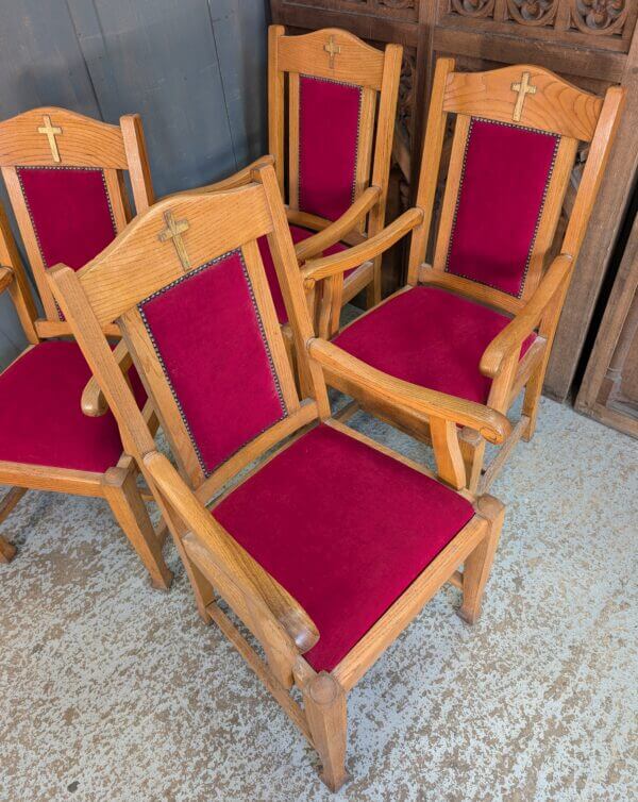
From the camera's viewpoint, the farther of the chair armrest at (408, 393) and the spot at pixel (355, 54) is the spot at pixel (355, 54).
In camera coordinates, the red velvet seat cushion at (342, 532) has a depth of 1.30 metres.
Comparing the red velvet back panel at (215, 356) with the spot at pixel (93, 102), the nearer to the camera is the red velvet back panel at (215, 356).
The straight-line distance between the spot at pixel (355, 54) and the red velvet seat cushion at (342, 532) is 1.21 metres.
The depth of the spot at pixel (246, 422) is 1.40 metres.
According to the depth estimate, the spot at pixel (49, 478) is 1.50 metres from the camera.
